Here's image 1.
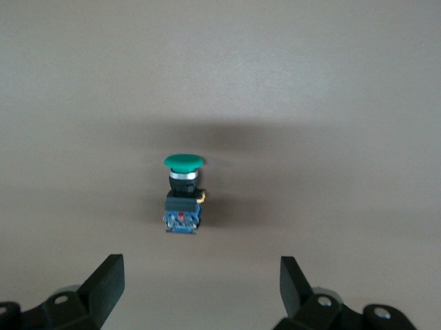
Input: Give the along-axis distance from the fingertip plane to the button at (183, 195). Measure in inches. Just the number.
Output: 4.1
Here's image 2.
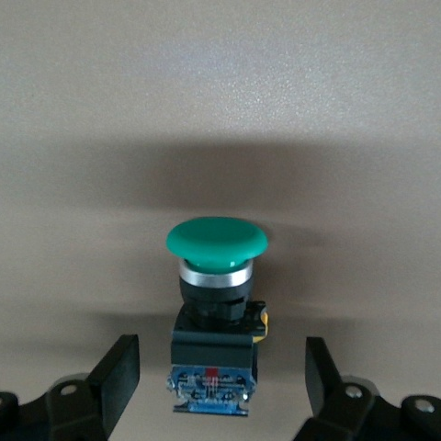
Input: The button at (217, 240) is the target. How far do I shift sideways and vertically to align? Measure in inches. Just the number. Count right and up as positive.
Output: [0.0, 2.2]
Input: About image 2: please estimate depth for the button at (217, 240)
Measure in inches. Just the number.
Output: 5.1
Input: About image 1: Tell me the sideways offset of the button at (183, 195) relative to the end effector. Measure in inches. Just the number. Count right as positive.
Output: -1.0
